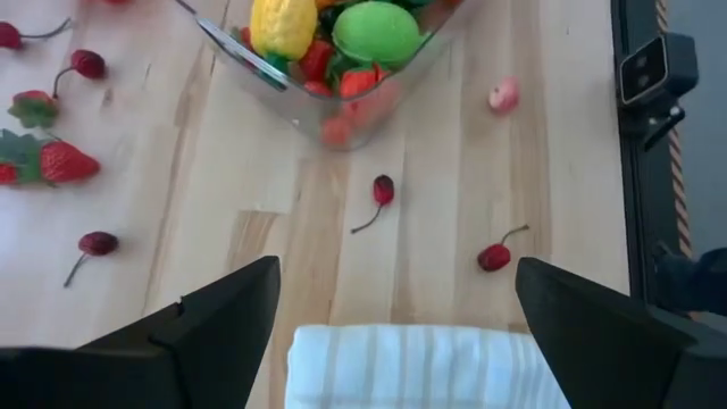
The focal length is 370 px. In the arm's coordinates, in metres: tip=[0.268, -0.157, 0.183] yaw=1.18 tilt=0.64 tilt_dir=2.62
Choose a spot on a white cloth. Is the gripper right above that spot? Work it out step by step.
White cloth: at (420, 364)
Spot straight below the gripper: (358, 299)
Error right in the image ~ 0.041 m
Error up in the image ~ -0.044 m
Image right, in the arm's axes = (cos(yaw), sin(yaw)) = (cos(1.18), sin(1.18)) = (0.381, 0.925)
Image up, in the arm's axes = (-sin(yaw), cos(yaw)) = (-0.925, 0.381)
Move = error right * image right + error up * image up = 0.041 * (0.381, 0.925) + (-0.044) * (-0.925, 0.381) = (0.056, 0.021) m
Goal = tip + move = (0.268, -0.157) + (0.056, 0.021) = (0.324, -0.136) m
Distance to move = sqrt(0.056**2 + 0.021**2) = 0.060 m
Lined up (within 0.02 m)? 0.060 >= 0.02, so no
